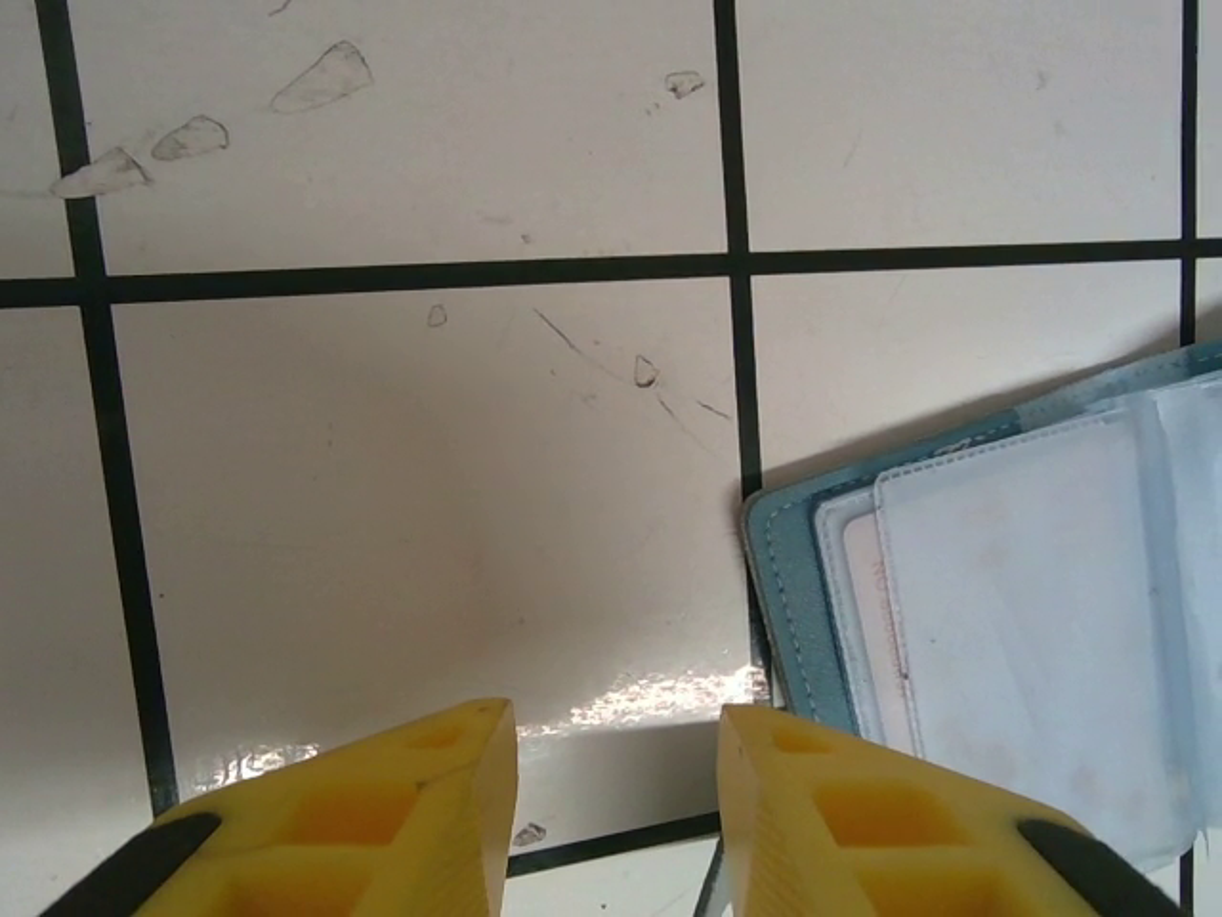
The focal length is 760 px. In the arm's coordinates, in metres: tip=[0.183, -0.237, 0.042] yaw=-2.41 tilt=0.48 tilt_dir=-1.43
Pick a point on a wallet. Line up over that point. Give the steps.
Wallet: at (993, 574)
Going straight down, the gripper lands at: (558, 650)
Gap right in the picture: about 0.082 m
Gap up in the picture: about 0.010 m
Picture right, in the arm's axes = (cos(yaw), sin(yaw)) = (cos(-2.41), sin(-2.41)) = (-0.744, -0.668)
Picture up, in the arm's axes = (-sin(yaw), cos(yaw)) = (0.668, -0.744)
Move = gap right * picture right + gap up * picture up = 0.082 * (-0.744, -0.668) + 0.010 * (0.668, -0.744) = (-0.054, -0.062) m
New position = tip + move = (0.183, -0.237) + (-0.054, -0.062) = (0.129, -0.299) m
Length of the move = sqrt((-0.054)^2 + (-0.062)^2) = 0.082 m
Lined up before moving (within 0.02 m)? 0.082 >= 0.02, so no
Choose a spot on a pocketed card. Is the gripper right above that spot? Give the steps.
Pocketed card: at (873, 597)
Going straight down, the gripper lands at: (558, 650)
Gap right in the picture: about 0.056 m
Gap up in the picture: about 0.007 m
Picture right, in the arm's axes = (cos(yaw), sin(yaw)) = (cos(-2.41), sin(-2.41)) = (-0.744, -0.668)
Picture up, in the arm's axes = (-sin(yaw), cos(yaw)) = (0.668, -0.744)
Move = gap right * picture right + gap up * picture up = 0.056 * (-0.744, -0.668) + 0.007 * (0.668, -0.744) = (-0.037, -0.043) m
New position = tip + move = (0.183, -0.237) + (-0.037, -0.043) = (0.146, -0.280) m
Length of the move = sqrt((-0.037)^2 + (-0.043)^2) = 0.057 m
Lined up (within 0.02 m)? 0.057 >= 0.02, so no
